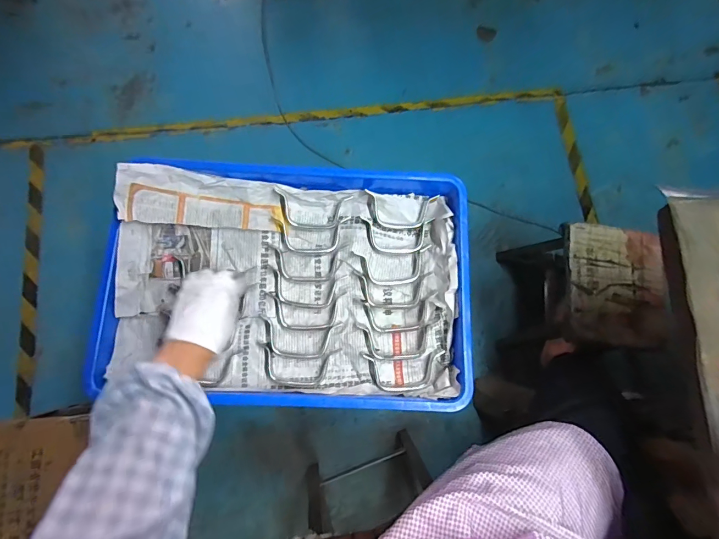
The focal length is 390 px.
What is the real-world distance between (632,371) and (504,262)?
48.4 centimetres

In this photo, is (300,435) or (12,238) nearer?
(300,435)

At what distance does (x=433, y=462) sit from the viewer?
3.657 feet

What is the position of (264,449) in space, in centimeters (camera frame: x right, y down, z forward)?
(-26.3, 49.9, 109.1)

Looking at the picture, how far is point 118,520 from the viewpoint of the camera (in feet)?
1.057

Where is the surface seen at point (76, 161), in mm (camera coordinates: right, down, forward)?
(-942, -358, 1309)

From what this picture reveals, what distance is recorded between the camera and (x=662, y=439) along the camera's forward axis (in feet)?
2.237

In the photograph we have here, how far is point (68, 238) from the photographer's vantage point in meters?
1.267

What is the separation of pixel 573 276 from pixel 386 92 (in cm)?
94.3

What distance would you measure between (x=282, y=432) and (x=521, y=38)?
1.644 metres

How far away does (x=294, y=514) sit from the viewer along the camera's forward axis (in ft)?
3.579

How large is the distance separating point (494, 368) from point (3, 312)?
5.619 ft

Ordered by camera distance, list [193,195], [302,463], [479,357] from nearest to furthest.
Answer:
1. [193,195]
2. [302,463]
3. [479,357]

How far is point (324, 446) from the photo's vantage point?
1134 mm

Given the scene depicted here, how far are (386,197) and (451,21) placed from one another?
127.1 cm

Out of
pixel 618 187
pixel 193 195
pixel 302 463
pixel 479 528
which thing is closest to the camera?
pixel 479 528

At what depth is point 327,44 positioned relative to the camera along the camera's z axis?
4.849 ft

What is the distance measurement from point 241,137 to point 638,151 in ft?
4.864

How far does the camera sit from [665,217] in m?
0.511

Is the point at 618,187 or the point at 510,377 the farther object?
the point at 618,187

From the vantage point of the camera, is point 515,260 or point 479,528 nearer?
point 479,528

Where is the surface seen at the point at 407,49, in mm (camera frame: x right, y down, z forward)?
(183, -835, 1494)

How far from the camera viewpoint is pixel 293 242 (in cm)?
62.0
